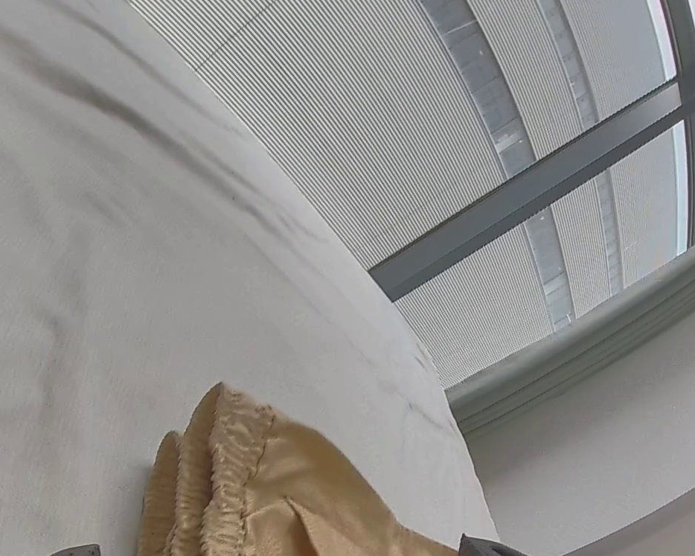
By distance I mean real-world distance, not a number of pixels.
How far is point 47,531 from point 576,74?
5.789 feet

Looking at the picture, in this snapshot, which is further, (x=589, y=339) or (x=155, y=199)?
(x=589, y=339)

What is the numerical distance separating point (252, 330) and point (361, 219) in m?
1.128

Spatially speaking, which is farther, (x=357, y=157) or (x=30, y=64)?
(x=357, y=157)

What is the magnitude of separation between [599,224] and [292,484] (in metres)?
1.796

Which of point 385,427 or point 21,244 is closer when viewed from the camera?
point 21,244

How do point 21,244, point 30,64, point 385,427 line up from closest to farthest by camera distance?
1. point 21,244
2. point 30,64
3. point 385,427

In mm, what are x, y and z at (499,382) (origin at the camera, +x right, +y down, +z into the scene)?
(737, 472, 1765)

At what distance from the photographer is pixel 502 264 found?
1.560 meters

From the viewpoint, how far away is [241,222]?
1.573 feet

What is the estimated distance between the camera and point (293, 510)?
0.182 m

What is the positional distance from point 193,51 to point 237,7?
17.2 centimetres

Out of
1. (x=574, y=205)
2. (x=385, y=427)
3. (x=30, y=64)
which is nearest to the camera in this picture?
(x=30, y=64)

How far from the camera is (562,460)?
172.7 centimetres

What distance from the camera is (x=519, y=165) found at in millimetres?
1461

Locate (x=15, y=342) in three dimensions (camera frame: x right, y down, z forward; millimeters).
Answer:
(-148, 23, 132)

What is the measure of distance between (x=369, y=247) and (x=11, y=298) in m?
1.391

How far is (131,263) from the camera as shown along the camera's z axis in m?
0.240

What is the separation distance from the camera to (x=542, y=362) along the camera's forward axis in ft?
5.722

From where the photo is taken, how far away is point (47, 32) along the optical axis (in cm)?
31.1

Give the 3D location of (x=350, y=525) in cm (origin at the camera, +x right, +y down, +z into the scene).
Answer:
(0.7, 17.0, 23.5)

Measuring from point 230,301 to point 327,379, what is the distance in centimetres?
15.8

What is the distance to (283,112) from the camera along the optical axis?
1.149 m
